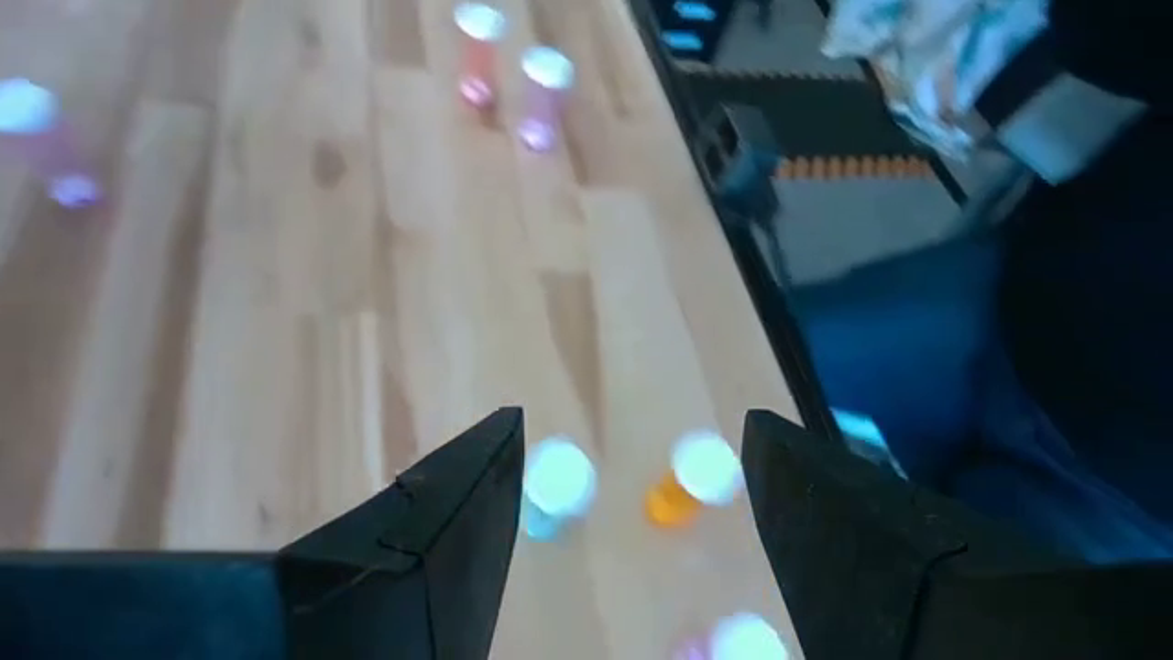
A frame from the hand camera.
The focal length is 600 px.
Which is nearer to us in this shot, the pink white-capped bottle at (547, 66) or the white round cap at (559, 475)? The white round cap
